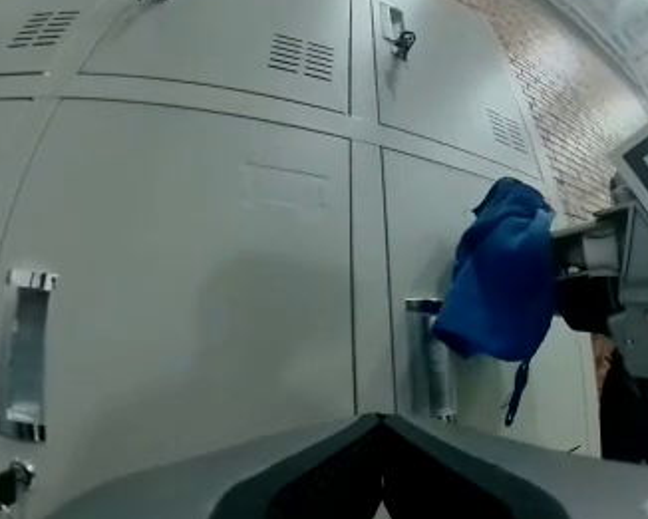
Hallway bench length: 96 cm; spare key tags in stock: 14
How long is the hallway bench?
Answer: The hallway bench is 96 cm long.
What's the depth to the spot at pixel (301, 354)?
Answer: 20.0 cm
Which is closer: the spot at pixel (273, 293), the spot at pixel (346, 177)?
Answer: the spot at pixel (273, 293)
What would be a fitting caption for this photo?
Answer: A blue cloth hangs against pale metal lockers.
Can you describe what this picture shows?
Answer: A gripper's camera looks at light-coloured metal locker doors with recessed handles, with a bunched blue cloth hanging on the right and a brick wall and some dark items beyond it.
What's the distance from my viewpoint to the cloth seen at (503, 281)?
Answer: 17.5 cm
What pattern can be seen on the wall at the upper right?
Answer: The wall has a brick pattern.
